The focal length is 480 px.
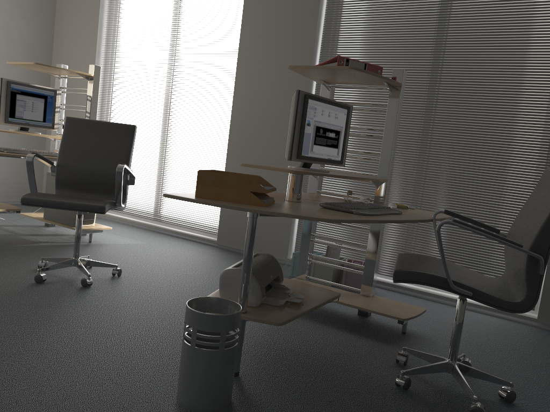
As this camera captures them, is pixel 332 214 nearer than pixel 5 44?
Yes

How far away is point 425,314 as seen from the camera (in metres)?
3.28

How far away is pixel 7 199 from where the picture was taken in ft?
18.7

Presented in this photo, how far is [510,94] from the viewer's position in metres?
3.42

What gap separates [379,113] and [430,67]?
0.52 m

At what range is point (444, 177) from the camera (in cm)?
367

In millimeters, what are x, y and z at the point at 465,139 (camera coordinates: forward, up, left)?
(3586, 499, -1438)

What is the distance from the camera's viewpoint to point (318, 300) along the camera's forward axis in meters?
2.31

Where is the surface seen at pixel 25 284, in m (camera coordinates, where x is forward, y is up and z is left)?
(2.88, -0.47, 1.51)

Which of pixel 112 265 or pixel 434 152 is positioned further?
pixel 434 152

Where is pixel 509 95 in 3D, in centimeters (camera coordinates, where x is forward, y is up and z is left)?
(343, 80, -169)

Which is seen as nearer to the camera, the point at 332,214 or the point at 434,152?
the point at 332,214

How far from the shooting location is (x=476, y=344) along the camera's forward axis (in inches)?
110

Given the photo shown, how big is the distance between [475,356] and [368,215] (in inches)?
44.5

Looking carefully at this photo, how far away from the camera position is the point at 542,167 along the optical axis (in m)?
3.34

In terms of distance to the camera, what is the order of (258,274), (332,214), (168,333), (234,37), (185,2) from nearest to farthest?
1. (332,214)
2. (258,274)
3. (168,333)
4. (234,37)
5. (185,2)

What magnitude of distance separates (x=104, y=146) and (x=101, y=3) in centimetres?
299

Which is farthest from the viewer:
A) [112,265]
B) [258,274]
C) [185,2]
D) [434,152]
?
[185,2]

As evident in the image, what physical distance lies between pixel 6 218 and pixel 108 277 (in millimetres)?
2256

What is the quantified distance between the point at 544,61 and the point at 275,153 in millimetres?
2194

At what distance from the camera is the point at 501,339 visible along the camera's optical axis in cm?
293

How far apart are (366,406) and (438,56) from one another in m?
2.78

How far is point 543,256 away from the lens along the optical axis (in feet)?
5.98
